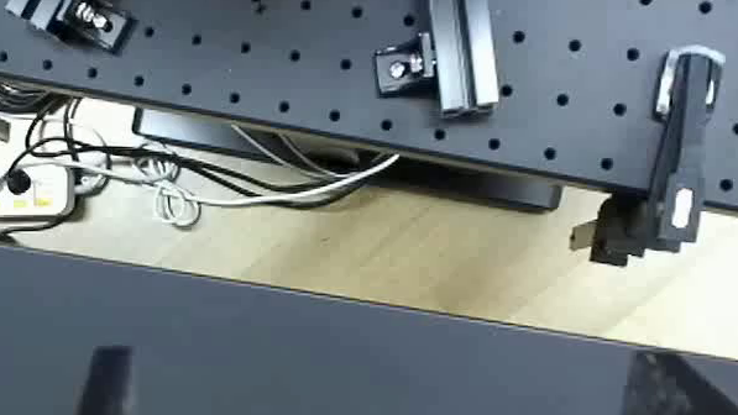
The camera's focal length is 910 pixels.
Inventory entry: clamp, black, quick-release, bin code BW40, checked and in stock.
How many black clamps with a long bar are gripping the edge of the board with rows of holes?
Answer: One
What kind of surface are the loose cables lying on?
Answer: A light wood-look surface
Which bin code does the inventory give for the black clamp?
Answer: The inventory gives bin code BW40 for the black clamp.
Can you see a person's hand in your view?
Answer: No
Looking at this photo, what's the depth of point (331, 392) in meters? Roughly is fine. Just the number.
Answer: 0.54
